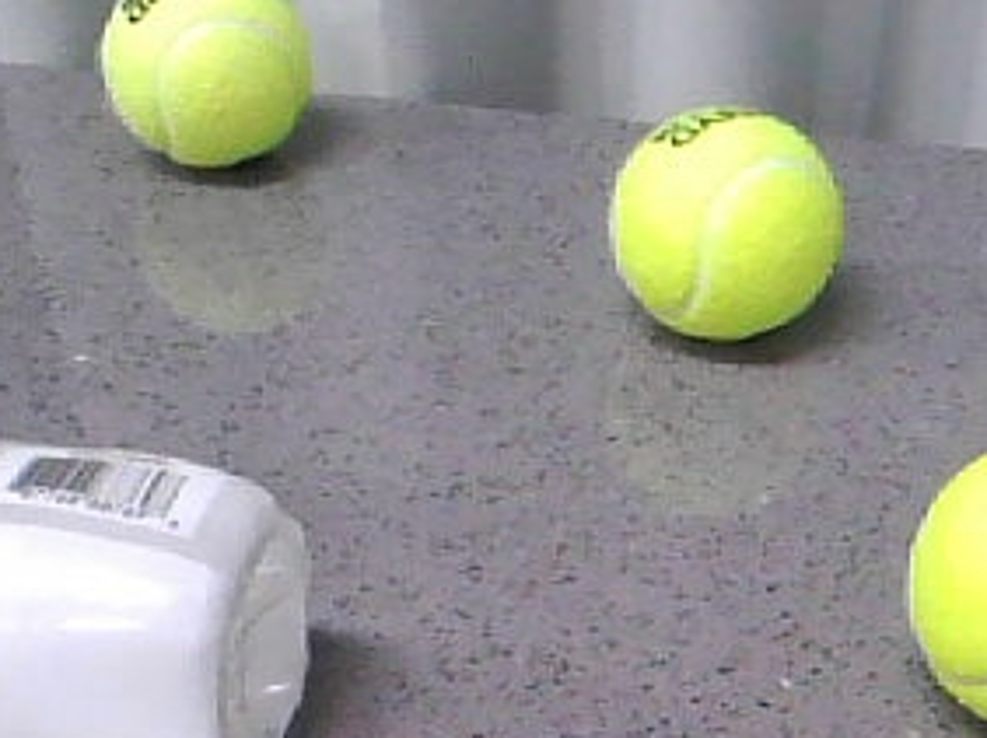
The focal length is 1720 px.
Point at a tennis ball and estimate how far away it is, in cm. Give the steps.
Location: (722, 204)
Opposite edges: (610, 222), (841, 222)
Apparent size = 841 - 610 = 231 px
Physical size ≈ 6.7 cm
Distance from the camera = focal length × physical size / apparent size = 1720 × 6.7 / 231 = 49.9 cm
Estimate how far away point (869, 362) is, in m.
0.516
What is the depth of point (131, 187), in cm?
59.3
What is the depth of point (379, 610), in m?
0.419
